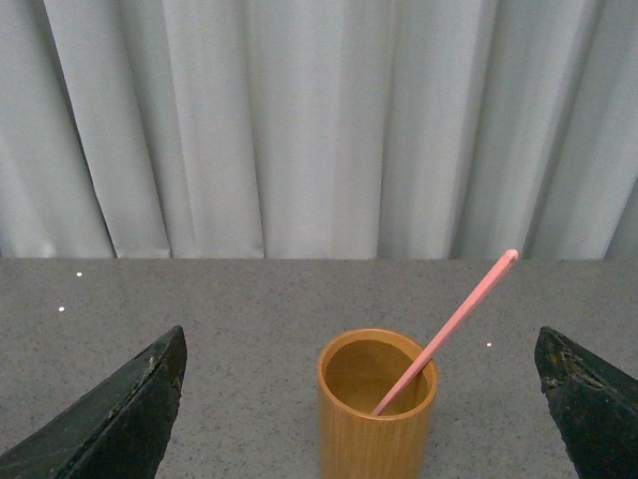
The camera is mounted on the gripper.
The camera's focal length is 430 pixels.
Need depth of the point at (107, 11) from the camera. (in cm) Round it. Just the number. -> 47
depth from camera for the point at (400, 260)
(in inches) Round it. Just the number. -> 25
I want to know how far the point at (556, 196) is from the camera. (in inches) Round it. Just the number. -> 26
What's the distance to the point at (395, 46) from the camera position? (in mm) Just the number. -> 518
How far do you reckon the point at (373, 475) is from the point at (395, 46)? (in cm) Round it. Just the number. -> 46
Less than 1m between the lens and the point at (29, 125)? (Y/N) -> Y
